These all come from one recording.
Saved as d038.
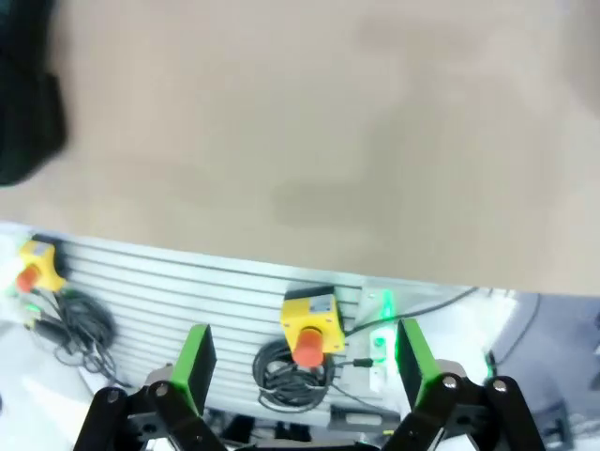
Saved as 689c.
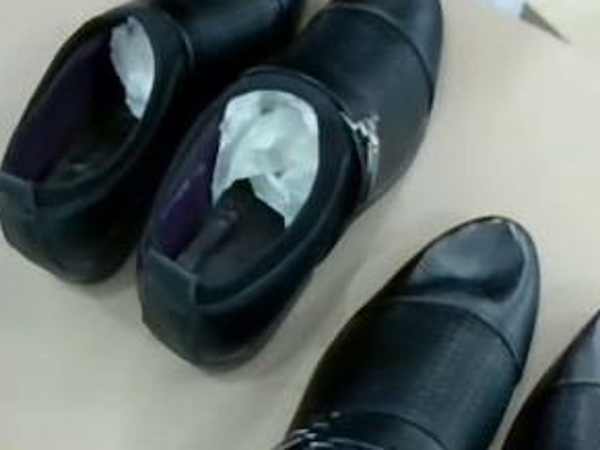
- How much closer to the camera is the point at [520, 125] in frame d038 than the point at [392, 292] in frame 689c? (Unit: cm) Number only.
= 16.0
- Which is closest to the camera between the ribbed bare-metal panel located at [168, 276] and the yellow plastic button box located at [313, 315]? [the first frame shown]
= yellow plastic button box
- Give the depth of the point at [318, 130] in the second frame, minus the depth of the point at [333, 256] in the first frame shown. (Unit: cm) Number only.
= 5.3
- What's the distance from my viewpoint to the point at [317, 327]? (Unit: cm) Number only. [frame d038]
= 43.4
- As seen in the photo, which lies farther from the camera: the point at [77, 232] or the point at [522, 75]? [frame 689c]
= point at [522, 75]
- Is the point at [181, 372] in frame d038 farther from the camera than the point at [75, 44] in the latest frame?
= No
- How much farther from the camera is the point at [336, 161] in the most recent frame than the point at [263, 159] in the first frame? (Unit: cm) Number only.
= 9.2
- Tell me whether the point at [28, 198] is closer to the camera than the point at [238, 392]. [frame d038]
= Yes
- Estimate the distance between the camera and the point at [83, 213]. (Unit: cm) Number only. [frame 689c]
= 33.7
